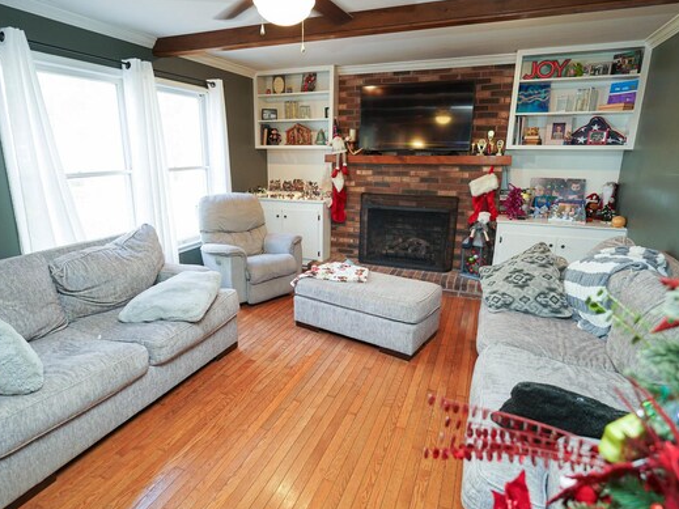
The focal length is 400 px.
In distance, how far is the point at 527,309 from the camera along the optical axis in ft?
8.33

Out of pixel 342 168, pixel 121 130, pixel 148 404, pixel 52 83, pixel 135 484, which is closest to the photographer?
pixel 135 484

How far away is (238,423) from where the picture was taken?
2.13 meters

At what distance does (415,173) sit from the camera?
4.66 meters

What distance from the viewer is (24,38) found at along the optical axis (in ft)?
8.06

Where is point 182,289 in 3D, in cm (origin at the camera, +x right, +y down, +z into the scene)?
(-99, 22, 244)

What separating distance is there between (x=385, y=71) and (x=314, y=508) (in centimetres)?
435

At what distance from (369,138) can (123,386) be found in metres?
3.65

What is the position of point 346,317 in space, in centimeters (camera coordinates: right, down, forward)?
(4, 48, 300)

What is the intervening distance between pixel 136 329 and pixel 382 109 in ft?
11.4

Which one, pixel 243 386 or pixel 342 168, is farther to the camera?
pixel 342 168

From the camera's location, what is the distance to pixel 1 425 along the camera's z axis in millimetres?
1437

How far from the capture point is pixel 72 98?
3.04 metres

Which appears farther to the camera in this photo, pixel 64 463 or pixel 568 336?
pixel 568 336

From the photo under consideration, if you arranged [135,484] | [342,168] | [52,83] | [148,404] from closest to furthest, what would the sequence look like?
[135,484] → [148,404] → [52,83] → [342,168]

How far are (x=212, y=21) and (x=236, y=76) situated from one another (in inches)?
68.7

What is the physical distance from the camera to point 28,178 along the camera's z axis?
2585 mm

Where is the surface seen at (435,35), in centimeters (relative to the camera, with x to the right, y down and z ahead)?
(80, -185, 341)

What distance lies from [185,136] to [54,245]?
76.7 inches

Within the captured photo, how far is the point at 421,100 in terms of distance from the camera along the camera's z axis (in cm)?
429

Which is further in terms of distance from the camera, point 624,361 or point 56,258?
point 56,258

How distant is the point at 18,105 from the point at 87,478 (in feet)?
7.65

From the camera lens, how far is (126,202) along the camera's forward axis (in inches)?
141
